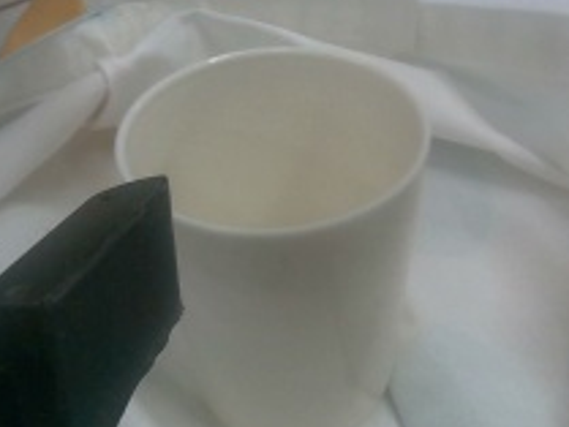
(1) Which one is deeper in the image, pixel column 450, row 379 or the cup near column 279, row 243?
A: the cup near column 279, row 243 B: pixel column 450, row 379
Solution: B
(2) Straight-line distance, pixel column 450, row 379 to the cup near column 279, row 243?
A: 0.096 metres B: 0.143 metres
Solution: A
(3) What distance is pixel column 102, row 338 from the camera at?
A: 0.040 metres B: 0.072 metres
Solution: B
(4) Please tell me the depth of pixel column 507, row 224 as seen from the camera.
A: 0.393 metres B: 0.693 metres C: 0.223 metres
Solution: C
